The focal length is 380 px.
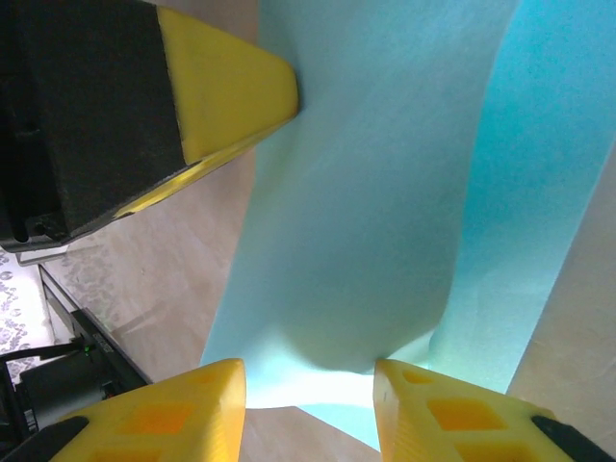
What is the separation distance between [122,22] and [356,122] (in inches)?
2.31

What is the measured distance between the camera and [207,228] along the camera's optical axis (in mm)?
169

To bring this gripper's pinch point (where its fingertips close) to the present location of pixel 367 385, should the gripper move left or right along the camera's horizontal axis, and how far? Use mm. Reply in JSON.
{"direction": "right", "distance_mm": 18}

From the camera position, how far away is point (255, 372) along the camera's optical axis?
0.155 meters

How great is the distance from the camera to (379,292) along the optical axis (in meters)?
0.105

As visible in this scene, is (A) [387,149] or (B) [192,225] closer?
(A) [387,149]

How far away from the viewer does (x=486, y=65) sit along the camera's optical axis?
2.92 inches

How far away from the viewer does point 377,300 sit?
0.107m

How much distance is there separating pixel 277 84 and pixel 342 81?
0.71 inches

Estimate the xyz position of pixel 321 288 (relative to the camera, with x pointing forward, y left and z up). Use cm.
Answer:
(12.2, -0.4, -1.7)

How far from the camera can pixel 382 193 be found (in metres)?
0.098

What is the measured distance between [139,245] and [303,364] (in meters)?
0.151

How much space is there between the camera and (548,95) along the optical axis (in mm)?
68

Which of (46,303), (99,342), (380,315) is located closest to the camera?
(380,315)

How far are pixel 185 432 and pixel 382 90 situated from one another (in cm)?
8.3

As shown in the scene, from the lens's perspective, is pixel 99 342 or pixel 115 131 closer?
pixel 115 131

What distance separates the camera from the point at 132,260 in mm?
252

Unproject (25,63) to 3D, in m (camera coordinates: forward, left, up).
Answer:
(0.083, 0.063, 0.038)

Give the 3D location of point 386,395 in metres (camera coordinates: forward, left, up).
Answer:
(0.081, -0.017, -0.034)

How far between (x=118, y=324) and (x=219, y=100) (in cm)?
28.0

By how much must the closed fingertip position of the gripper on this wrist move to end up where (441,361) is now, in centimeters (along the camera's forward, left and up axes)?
(0.3, -3.3, 0.3)

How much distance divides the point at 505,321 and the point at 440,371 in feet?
0.078

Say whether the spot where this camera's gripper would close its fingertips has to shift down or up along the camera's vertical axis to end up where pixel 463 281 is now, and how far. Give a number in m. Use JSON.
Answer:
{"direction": "up", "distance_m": 0.025}

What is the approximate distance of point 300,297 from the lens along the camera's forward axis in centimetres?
13.1

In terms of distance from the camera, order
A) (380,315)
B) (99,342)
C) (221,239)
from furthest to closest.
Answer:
(99,342) > (221,239) > (380,315)

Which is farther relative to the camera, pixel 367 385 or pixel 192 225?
pixel 192 225

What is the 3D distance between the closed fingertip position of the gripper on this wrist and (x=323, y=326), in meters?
0.032
